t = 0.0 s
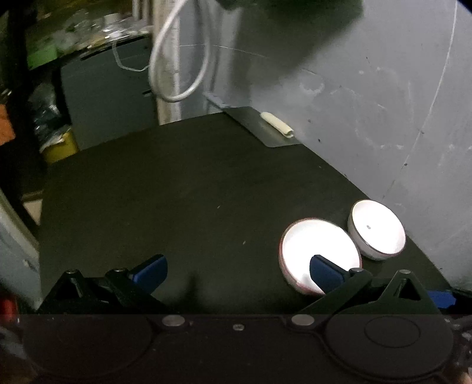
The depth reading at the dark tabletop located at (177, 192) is 0.292 meters.
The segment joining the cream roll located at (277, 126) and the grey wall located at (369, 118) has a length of 0.192 meters.
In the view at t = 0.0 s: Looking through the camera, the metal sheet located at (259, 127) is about 0.431 meters away.
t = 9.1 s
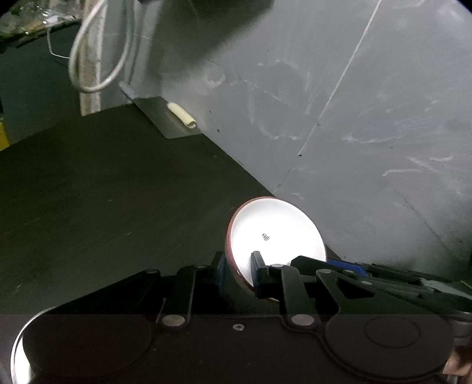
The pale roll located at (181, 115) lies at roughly 0.421 meters from the camera.
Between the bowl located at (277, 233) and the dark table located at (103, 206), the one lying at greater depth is the dark table.
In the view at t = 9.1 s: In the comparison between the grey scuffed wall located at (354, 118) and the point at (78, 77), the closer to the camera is the grey scuffed wall located at (354, 118).
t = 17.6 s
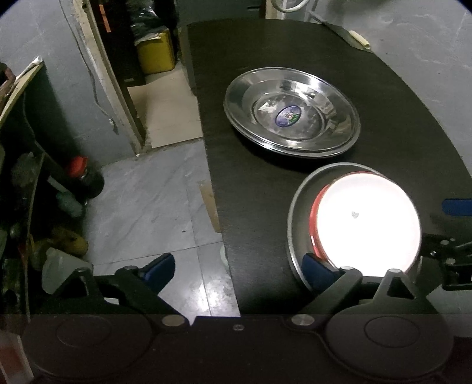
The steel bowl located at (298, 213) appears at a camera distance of 0.154 meters.
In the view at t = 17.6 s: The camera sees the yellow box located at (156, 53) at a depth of 1.316 meters.
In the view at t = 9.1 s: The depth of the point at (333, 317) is 0.057 meters.
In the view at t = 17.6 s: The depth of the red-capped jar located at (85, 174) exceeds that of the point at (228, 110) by 0.698 meters.
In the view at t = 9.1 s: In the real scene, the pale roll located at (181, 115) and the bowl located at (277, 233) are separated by 0.345 meters, point to point.
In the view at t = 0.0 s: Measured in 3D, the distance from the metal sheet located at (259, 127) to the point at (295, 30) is 0.215 meters.
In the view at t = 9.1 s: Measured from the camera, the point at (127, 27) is 0.410 meters away.
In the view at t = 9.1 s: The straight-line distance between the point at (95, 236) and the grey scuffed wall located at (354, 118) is 0.354 meters.
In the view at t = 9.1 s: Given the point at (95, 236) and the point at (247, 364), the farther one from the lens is the point at (95, 236).
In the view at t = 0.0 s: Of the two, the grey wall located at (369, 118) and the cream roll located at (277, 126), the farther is the cream roll.
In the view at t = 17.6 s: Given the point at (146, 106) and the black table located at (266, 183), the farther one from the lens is the point at (146, 106).
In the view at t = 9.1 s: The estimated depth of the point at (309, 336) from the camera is 0.051 meters.
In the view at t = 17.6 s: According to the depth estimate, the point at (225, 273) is 0.909 meters from the camera.
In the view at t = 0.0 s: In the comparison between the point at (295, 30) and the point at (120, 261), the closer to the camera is the point at (120, 261).
